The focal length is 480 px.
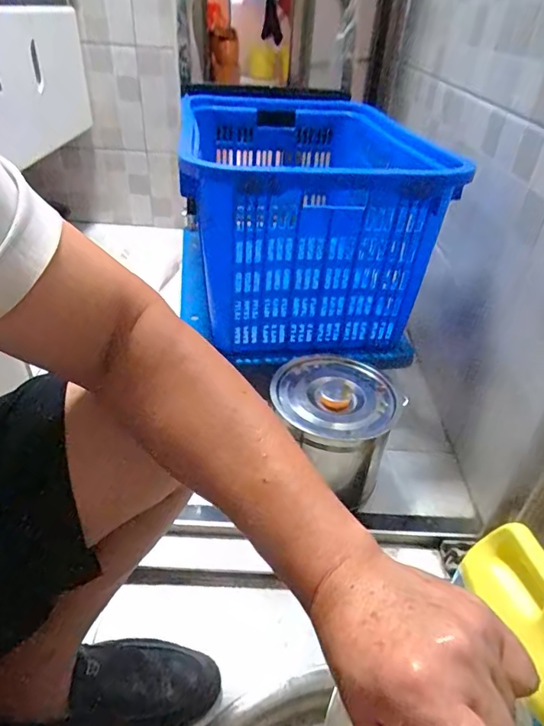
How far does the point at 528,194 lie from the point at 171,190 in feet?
3.759

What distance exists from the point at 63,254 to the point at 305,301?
58.2cm

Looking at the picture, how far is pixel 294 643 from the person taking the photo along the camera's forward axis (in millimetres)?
671

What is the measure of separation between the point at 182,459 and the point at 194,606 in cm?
49.8

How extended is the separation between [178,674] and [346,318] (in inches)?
24.20

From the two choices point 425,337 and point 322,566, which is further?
point 425,337

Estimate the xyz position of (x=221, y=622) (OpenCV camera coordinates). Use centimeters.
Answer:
(-7.3, 38.0, 69.8)

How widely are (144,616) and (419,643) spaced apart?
0.595 m

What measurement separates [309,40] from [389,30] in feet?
1.351

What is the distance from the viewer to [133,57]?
132.8 cm

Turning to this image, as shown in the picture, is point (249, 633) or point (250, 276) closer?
point (249, 633)

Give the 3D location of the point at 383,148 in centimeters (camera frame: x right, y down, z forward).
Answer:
(23.4, -45.1, 100.2)

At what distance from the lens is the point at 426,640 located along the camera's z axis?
0.736ft

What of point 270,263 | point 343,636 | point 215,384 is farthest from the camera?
point 270,263

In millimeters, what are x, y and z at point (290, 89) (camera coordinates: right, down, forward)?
(47, -689, 1200)

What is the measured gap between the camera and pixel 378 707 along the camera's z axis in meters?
0.220

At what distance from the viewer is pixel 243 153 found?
118.6 centimetres

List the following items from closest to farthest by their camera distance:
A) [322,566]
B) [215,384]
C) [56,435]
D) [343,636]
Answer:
[343,636] < [322,566] < [215,384] < [56,435]

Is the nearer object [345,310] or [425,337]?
[345,310]

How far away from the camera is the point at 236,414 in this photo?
32.4 centimetres

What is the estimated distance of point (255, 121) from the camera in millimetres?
1110

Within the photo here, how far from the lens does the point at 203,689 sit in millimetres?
594

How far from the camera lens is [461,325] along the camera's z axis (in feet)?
3.607
